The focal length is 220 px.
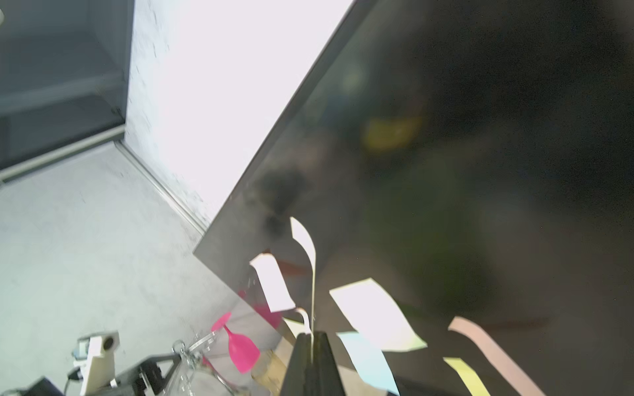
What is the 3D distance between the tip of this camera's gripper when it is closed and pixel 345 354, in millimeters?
324

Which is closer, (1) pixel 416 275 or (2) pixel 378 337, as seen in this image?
(1) pixel 416 275

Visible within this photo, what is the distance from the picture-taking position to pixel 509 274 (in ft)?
0.416

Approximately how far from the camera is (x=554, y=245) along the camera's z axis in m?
0.107

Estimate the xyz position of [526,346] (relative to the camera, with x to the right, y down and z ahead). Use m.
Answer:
(0.146, 0.090, 0.151)

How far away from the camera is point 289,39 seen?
1.095 ft

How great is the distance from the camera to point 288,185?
176 millimetres

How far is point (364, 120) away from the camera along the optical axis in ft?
0.388

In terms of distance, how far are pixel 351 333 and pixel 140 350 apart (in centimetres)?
72.9

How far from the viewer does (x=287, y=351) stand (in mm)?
819

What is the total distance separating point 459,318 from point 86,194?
0.965 metres

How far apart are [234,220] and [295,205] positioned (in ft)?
0.386

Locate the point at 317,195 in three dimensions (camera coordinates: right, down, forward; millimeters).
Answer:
(3, -7, 167)

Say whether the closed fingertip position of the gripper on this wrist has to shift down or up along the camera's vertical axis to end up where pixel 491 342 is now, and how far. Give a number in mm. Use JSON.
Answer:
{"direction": "down", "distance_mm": 45}

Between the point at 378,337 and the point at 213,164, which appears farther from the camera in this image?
the point at 213,164

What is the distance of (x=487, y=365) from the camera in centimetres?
18.5

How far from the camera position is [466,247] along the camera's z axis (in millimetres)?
131

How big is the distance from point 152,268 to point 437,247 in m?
0.871

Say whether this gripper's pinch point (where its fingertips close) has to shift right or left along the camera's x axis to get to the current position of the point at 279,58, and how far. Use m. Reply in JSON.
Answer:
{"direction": "left", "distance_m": 0.055}

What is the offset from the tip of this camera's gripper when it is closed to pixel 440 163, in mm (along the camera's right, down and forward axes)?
(64, -70, 17)

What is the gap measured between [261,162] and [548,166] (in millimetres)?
164

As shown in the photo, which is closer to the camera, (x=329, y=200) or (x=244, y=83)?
(x=329, y=200)

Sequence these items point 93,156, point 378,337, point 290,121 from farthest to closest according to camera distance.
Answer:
point 93,156 → point 378,337 → point 290,121

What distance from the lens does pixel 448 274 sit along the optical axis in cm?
15.0

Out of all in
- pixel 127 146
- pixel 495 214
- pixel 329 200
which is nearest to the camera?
pixel 495 214

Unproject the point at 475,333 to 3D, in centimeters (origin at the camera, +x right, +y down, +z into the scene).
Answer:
(12.5, 9.2, 17.0)

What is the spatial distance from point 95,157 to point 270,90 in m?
0.705
